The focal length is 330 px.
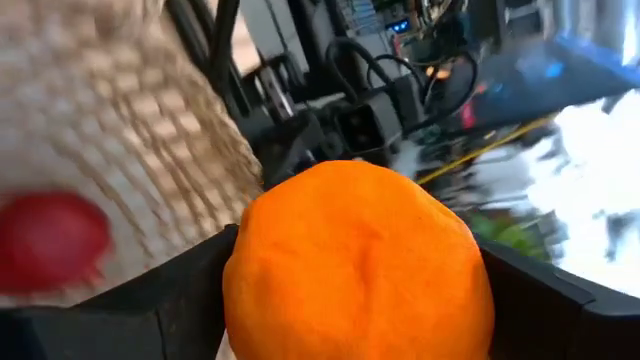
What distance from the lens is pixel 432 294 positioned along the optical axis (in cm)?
7.2

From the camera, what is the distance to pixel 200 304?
0.075 metres

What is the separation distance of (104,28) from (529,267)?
22.2cm

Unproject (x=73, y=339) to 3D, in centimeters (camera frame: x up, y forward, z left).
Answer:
(-2.0, 4.1, 3.2)

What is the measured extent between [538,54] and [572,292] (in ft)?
3.609

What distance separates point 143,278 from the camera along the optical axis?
67mm

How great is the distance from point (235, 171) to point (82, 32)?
0.454 ft

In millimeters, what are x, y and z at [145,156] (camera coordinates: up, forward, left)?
(23, 296, 158)

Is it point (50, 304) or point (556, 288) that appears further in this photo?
point (50, 304)

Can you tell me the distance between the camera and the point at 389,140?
0.293 m

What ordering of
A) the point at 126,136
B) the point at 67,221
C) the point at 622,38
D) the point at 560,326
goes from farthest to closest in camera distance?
the point at 622,38 → the point at 126,136 → the point at 67,221 → the point at 560,326

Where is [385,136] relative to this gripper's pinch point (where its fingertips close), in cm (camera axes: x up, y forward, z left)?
(5.9, 18.1, -5.1)

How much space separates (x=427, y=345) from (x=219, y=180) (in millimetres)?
252

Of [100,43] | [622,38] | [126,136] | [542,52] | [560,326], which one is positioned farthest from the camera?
[622,38]

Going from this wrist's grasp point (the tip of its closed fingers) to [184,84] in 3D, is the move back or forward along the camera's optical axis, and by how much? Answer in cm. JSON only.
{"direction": "forward", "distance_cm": 11.2}

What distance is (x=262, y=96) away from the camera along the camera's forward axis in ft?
0.980

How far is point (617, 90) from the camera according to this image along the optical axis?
586 mm

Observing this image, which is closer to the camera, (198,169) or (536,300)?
(536,300)

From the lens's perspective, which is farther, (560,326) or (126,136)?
(126,136)

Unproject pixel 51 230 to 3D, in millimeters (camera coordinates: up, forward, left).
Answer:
(-34, 223, 186)

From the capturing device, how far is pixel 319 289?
0.073 metres

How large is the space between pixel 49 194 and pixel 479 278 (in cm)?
28.2

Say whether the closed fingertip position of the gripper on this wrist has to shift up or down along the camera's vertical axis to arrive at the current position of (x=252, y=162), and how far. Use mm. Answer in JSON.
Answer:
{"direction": "up", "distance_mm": 34}

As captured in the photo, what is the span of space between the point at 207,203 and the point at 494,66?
1.009 m

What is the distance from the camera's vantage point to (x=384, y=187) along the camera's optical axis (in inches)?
3.42

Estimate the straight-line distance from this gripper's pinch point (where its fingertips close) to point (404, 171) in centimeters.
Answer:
89.2

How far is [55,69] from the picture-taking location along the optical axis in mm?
219
